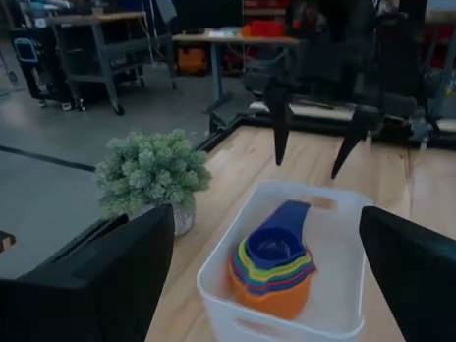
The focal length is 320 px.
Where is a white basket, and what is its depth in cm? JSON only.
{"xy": [329, 321], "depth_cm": 30.9}
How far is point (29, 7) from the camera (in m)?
3.18
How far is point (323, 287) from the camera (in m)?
0.35
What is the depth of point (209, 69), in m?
4.27
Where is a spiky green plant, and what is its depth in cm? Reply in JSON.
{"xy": [152, 173], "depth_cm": 37.2}
